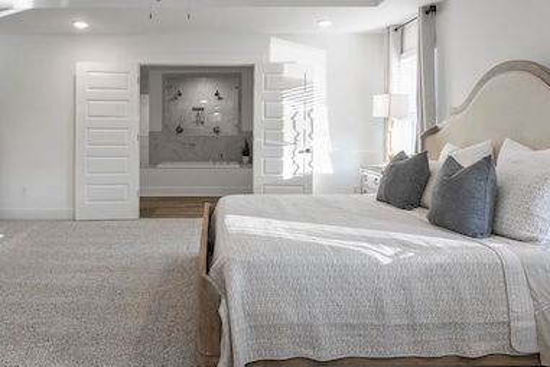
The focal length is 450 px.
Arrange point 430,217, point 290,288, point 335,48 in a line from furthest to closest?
point 335,48
point 430,217
point 290,288

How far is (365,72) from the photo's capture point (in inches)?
237

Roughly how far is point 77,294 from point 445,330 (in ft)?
7.47

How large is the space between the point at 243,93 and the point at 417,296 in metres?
7.00

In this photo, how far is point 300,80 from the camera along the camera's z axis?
589 centimetres

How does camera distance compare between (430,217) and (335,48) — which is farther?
(335,48)

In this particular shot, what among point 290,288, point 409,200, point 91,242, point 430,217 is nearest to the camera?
point 290,288

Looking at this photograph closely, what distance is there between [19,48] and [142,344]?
4.67m

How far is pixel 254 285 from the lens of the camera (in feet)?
6.81

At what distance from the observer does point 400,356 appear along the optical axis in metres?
2.23

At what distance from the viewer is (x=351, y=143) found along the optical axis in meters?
6.12

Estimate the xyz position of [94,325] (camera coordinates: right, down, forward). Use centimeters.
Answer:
(-106, 83, 257)

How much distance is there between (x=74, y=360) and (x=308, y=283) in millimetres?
1209

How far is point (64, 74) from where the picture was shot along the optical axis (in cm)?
542

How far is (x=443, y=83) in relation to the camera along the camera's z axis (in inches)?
180

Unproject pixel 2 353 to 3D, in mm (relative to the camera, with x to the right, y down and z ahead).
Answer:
(-1393, 867, 2188)

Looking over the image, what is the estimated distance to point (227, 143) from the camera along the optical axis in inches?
345

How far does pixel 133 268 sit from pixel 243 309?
1905 mm

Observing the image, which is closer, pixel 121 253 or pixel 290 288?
pixel 290 288

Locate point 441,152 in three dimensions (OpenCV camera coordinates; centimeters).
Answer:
(136, -28, 402)

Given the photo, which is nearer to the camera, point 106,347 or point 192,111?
point 106,347

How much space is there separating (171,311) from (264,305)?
99cm

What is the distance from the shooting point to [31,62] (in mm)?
5331
